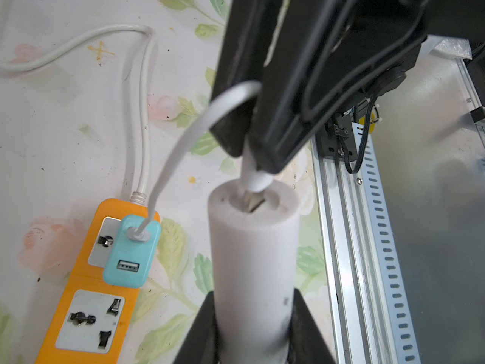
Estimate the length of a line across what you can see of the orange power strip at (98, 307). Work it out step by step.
Actual span ≈ 5.1 cm
Edge pixels: (63, 293), (130, 320)
Span in pixels = √((130 - 63)² + (320 - 293)²) = 72 px
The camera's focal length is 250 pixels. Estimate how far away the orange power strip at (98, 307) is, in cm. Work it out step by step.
Depth = focal length × actual span / span in pixels = 250 × 5.1 / 72 = 17.7 cm
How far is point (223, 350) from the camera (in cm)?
8.0
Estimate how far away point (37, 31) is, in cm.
27.0
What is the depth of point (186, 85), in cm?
32.3
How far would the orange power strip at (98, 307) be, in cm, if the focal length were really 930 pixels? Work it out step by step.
Depth = focal length × actual span / span in pixels = 930 × 5.1 / 72 = 65.9 cm
